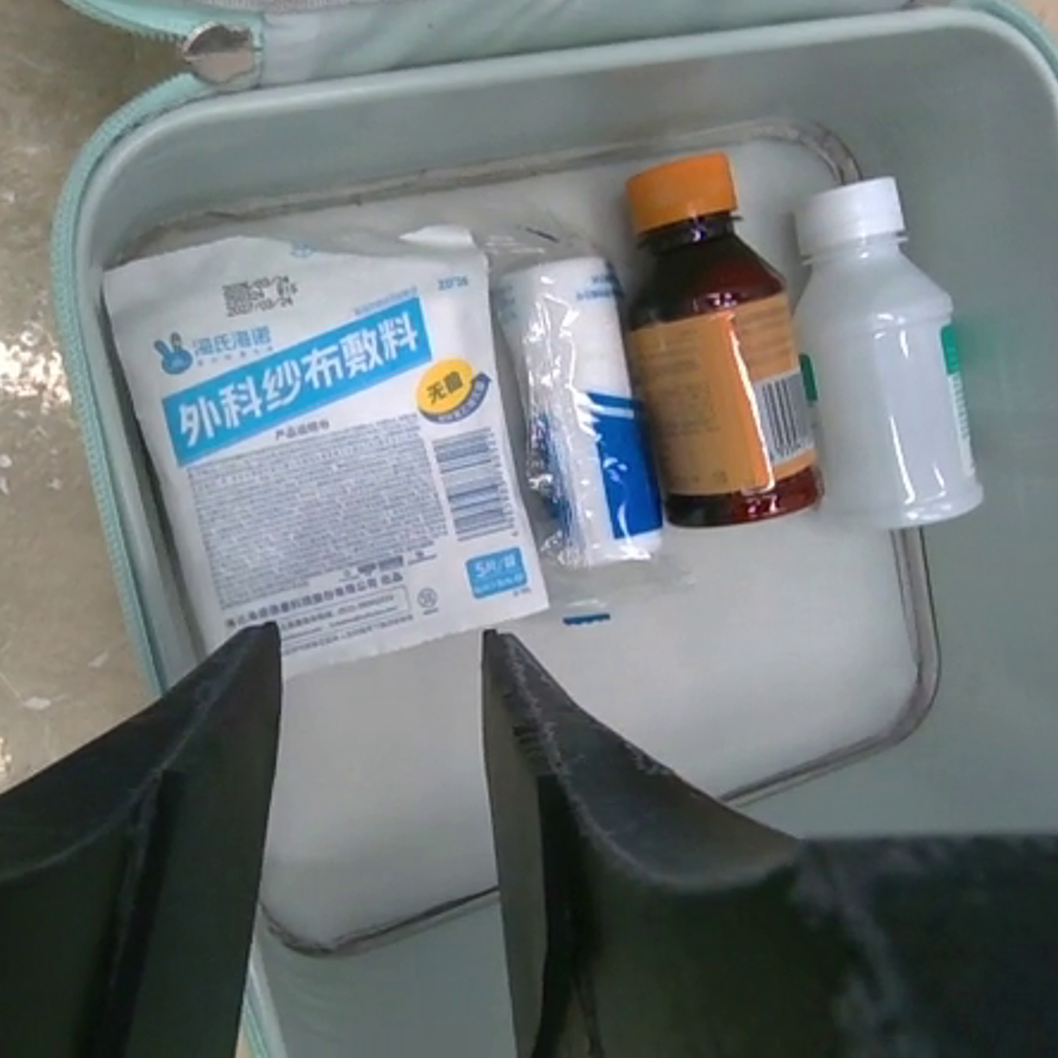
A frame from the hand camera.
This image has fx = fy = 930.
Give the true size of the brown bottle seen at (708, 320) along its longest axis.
~9.8 cm
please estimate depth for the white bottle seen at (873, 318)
~25.9 cm
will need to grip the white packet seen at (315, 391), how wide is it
~8.9 cm
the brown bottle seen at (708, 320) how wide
~4.4 cm
